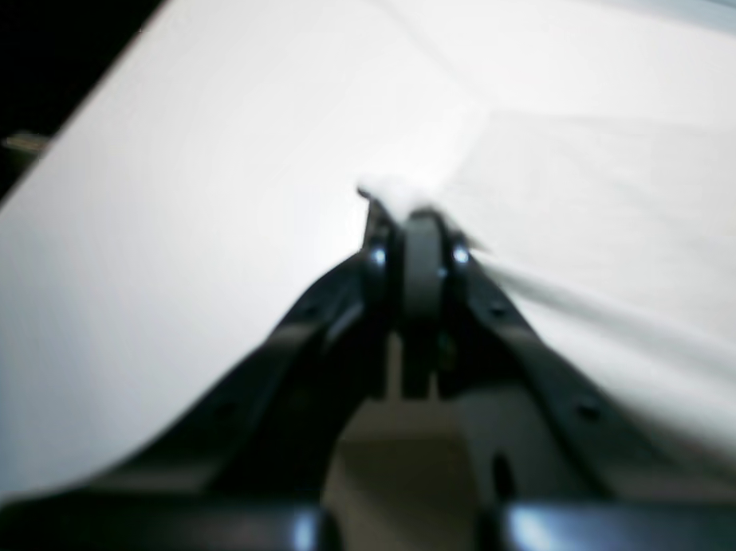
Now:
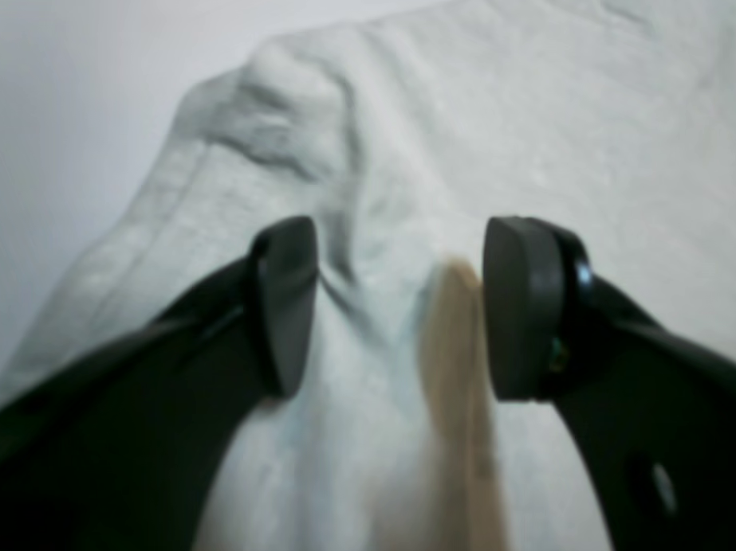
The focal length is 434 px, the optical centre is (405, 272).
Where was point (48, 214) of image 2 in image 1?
[309, 260]
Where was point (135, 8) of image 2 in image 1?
[315, 191]
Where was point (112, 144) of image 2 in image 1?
[321, 235]
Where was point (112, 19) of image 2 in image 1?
[310, 197]
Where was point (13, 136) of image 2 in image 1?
[292, 239]
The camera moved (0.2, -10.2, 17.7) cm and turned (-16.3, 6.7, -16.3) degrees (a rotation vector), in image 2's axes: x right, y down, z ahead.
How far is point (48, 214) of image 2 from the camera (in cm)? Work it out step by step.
Same point in image 1: (309, 260)
Lens distortion: small
With the camera's turn undone = (309, 260) rotated by (16.3, -6.7, 16.3) degrees = (273, 93)
Shift in x = 273 - 48 = 225 px
Pixels from centre = 273 - 405 = -132 px
Depth = (focal length * move right - pixels from centre * move ahead) / shift = (434 * 0.2 - (-132) * 17.7) / 225 = (86.8 - (-2336.4)) / 225 = 2423.2 / 225 = 10.8 cm
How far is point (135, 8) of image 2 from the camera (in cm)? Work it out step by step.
Same point in image 1: (315, 191)
Lens distortion: small
With the camera's turn undone = (315, 191) rotated by (16.3, -6.7, 16.3) degrees = (297, 14)
Shift in x = 297 - 135 = 162 px
Pixels from centre = 297 - 405 = -108 px
Depth = (focal length * move right - pixels from centre * move ahead) / shift = (434 * 0.2 - (-108) * 17.7) / 162 = (86.8 - (-1911.6)) / 162 = 1998.4 / 162 = 12.3 cm
